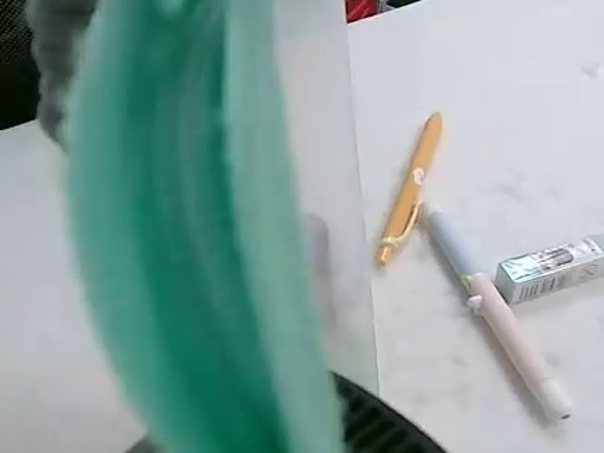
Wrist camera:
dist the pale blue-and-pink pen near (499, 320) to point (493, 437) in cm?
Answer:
The Euclidean distance from the pale blue-and-pink pen near (499, 320) to point (493, 437) measures 5.7cm.
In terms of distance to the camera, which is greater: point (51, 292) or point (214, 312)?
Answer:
Between point (51, 292) and point (214, 312), the greater distance from the camera belongs to point (51, 292).
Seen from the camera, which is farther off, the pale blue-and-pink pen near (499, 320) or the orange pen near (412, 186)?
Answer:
When the pale blue-and-pink pen near (499, 320) and the orange pen near (412, 186) are compared by camera distance, the farther is the orange pen.
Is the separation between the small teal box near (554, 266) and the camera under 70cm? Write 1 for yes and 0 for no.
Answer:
1
